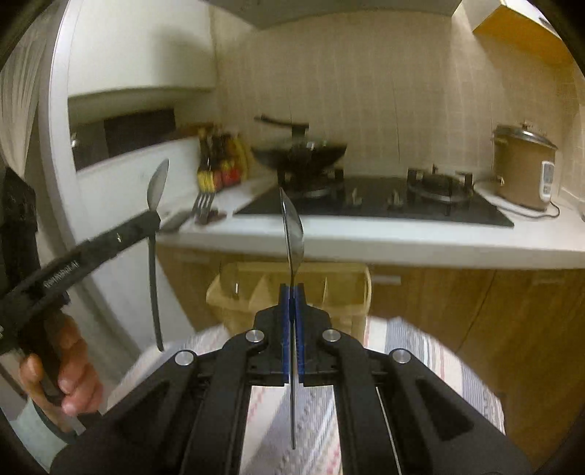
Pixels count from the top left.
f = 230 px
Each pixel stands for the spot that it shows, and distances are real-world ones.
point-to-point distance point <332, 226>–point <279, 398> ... 0.328 meters
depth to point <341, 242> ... 0.408 meters
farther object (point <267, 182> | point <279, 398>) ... point <267, 182>
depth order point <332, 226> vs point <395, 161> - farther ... point <395, 161>
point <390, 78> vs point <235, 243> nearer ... point <235, 243>
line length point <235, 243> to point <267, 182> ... 0.482 meters
